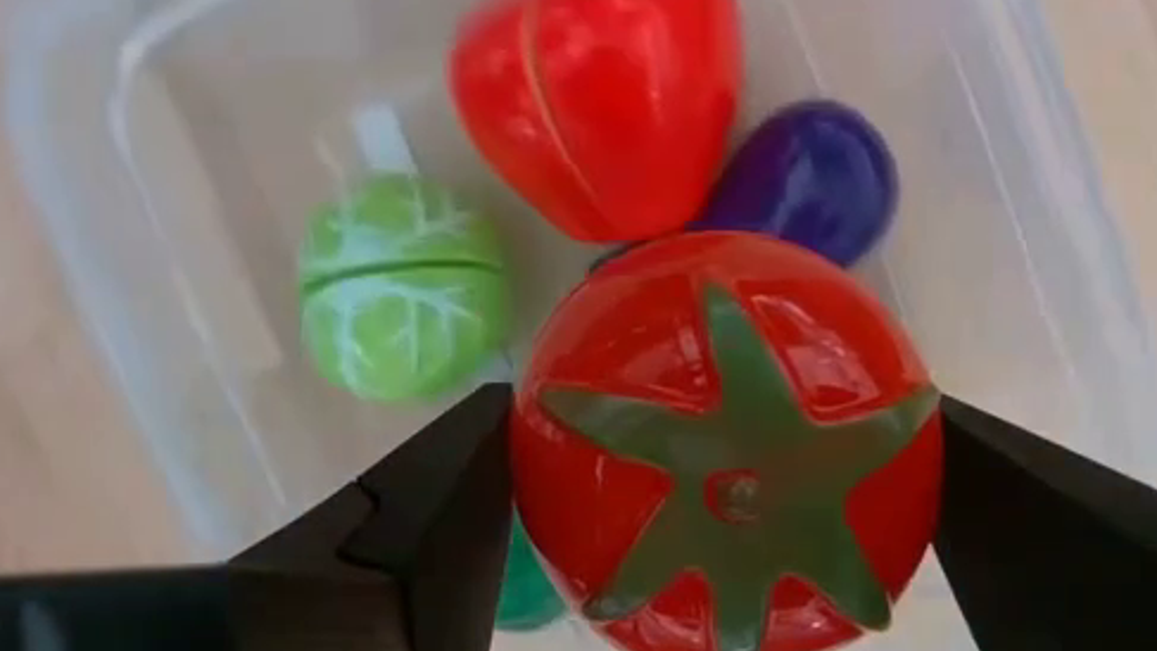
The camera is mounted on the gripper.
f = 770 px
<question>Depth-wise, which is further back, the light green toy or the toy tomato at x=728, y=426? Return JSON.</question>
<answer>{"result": "light green toy"}</answer>
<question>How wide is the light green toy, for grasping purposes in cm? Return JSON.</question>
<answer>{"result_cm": 4}</answer>
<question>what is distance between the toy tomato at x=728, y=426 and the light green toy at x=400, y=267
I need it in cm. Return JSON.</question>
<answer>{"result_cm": 10}</answer>
